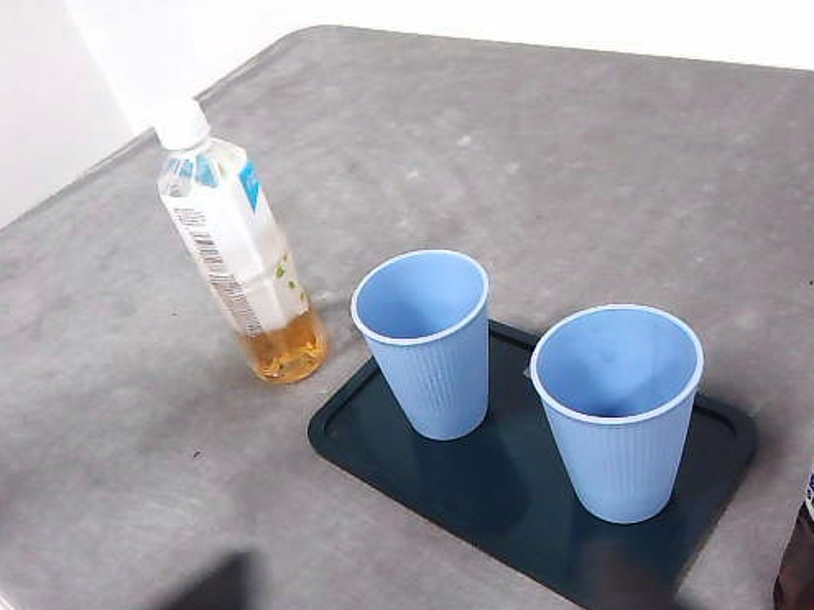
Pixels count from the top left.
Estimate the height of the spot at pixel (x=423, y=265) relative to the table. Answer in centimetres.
about 10.2 cm
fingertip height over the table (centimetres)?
about 28.0 cm
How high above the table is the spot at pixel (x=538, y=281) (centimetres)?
about 0.0 cm
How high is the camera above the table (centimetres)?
about 38.9 cm
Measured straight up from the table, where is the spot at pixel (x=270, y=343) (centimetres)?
about 4.4 cm
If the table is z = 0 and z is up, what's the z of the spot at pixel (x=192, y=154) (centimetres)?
about 18.2 cm
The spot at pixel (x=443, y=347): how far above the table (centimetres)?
about 9.6 cm
